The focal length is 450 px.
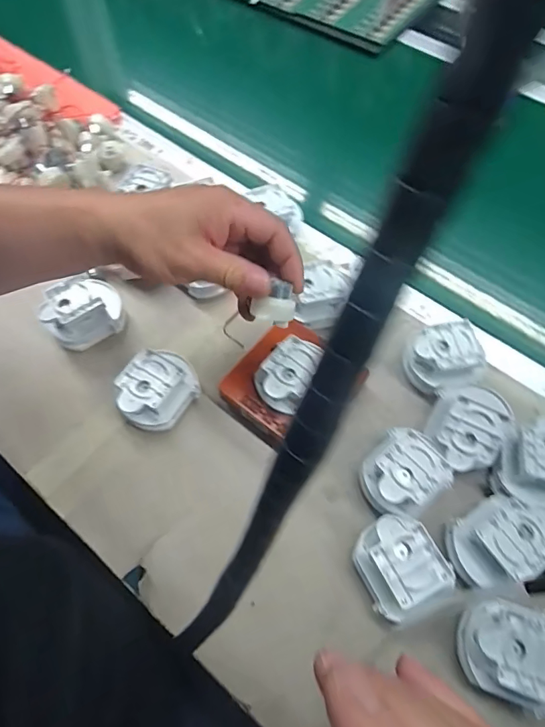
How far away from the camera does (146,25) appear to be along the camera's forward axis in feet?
3.241

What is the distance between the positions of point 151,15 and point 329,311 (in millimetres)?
922

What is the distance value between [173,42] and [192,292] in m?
0.849

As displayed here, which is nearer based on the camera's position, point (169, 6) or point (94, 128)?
point (94, 128)

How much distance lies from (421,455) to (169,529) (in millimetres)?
210

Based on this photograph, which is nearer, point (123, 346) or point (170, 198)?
point (170, 198)

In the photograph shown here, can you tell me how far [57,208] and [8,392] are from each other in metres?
0.215

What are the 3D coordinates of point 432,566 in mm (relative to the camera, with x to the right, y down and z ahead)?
(111, 142, 319)

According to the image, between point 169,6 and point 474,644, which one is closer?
point 474,644

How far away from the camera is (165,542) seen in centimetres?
36.3

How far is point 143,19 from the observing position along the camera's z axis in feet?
3.210

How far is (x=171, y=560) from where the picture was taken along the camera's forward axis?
13.96 inches

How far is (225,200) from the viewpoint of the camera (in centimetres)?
29.2

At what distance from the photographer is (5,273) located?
300 mm

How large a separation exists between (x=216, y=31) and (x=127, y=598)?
3.399ft

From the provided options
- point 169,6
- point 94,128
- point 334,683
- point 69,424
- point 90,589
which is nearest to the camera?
point 334,683

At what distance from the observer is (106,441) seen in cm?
40.1

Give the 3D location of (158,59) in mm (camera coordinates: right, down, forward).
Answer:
(-271, -722, 1067)

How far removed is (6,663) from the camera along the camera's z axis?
0.849 feet

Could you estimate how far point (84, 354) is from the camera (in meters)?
0.434

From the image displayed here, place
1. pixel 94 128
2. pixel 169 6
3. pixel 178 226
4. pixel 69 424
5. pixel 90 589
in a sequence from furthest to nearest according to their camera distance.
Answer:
pixel 169 6 → pixel 94 128 → pixel 69 424 → pixel 90 589 → pixel 178 226

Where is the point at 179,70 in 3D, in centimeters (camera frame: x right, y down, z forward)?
(-22.0, -69.5, 106.5)

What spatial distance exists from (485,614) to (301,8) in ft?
2.849
